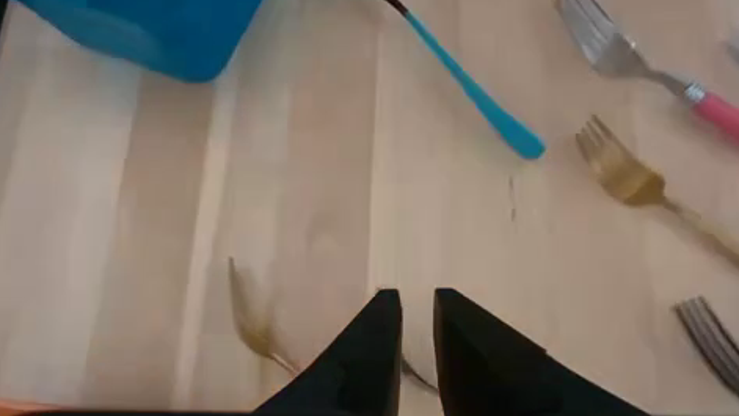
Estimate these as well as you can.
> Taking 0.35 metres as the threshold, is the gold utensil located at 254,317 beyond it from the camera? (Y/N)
N
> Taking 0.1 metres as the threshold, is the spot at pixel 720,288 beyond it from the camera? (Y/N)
Y
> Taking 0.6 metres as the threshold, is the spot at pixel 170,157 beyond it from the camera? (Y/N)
N
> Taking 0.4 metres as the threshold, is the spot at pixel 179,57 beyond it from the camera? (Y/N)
N
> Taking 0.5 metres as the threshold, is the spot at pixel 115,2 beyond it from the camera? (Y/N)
N
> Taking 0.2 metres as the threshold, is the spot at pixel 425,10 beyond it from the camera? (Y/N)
Y
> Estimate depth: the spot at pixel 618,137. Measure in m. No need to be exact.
0.27
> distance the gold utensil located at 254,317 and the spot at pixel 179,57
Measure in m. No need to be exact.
0.14
